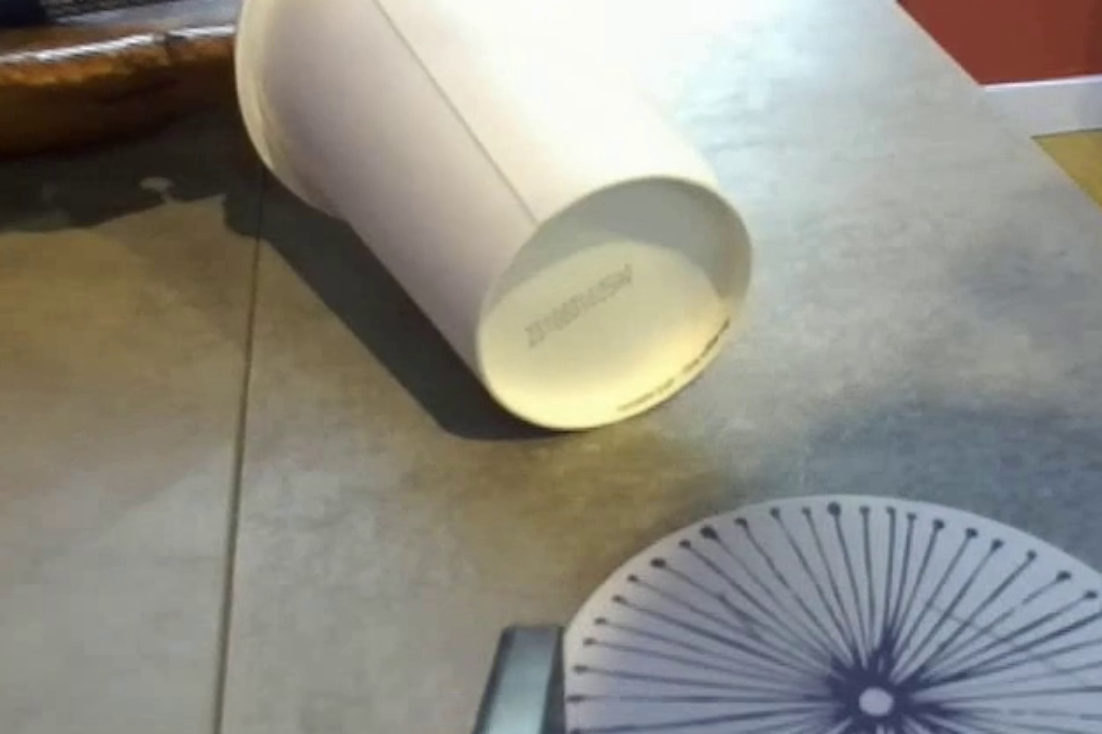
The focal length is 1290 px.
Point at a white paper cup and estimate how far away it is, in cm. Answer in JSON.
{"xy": [476, 127], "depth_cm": 23.9}
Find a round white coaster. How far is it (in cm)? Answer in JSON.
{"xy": [879, 727], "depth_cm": 19.5}
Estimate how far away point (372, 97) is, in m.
0.26
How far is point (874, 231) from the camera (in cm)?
33.3
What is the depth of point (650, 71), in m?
0.42
